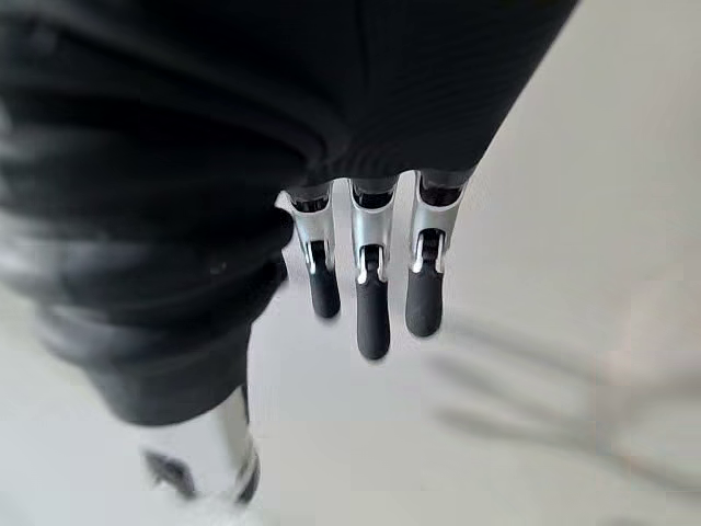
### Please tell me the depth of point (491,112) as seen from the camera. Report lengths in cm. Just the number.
7.6

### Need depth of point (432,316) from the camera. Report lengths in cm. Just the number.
15.8

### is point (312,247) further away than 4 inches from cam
Yes

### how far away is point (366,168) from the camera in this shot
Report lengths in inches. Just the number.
3.6

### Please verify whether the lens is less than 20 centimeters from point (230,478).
Yes

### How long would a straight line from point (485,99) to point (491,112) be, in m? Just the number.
0.006

